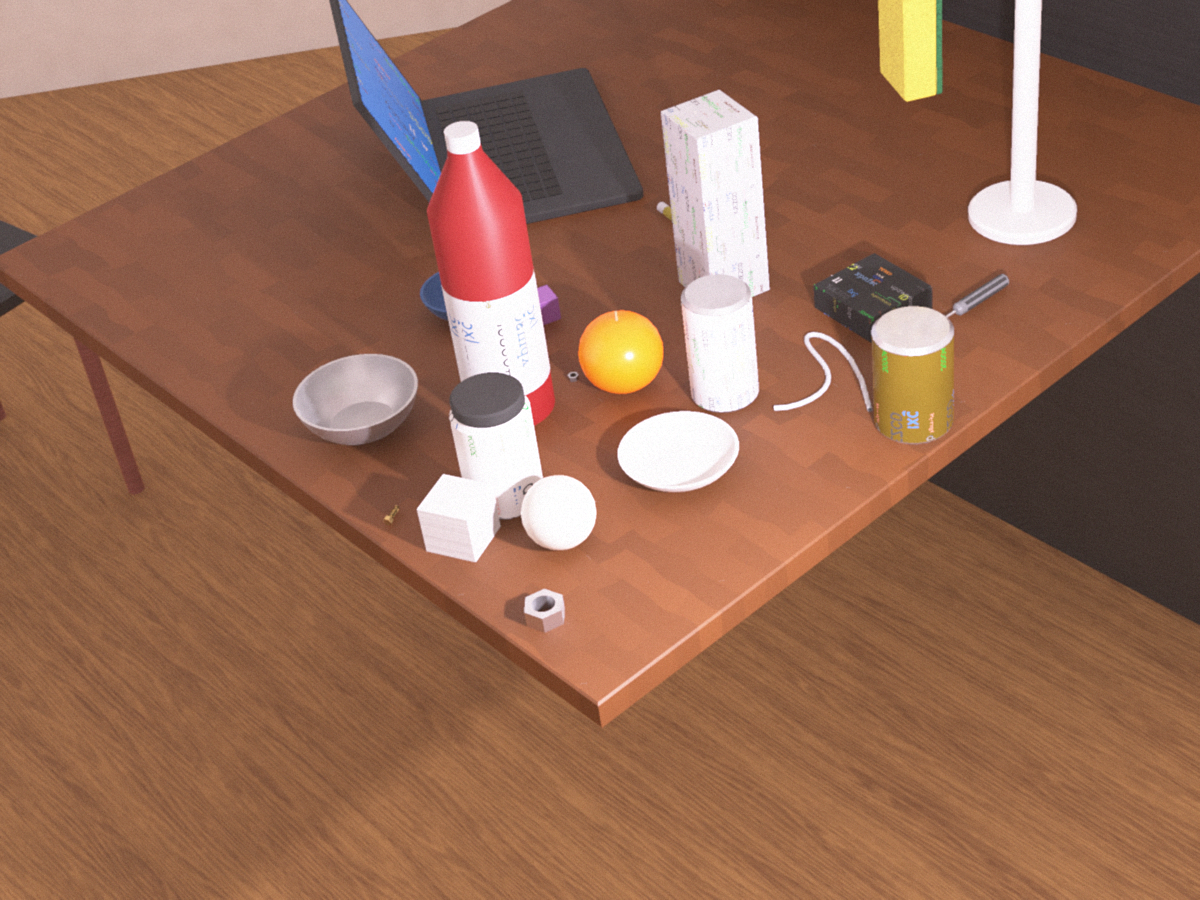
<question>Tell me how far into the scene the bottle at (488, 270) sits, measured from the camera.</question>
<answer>Close to 5.6 feet.</answer>
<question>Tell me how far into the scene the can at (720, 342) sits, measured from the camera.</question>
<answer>Close to 5.8 feet.</answer>
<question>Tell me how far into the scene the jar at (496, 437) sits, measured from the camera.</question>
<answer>Close to 5.5 feet.</answer>
